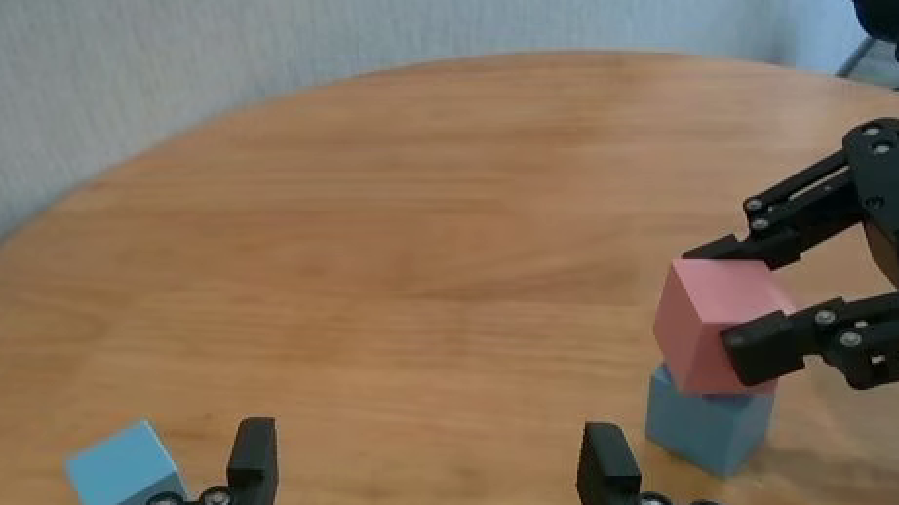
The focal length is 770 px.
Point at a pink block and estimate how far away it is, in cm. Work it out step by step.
Position in the image: (708, 299)
Opposite edges: (720, 392), (725, 261)
Size in pixels = sqrt((725 - 720)^2 + (392 - 261)^2) = 131 px
Actual size: about 4.1 cm
Distance from the camera = focal length * actual size / size in pixels = 770 * 4.1 / 131 = 24.1 cm
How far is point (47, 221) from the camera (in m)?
0.462
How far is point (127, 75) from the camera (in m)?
0.505
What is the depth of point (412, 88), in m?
0.557
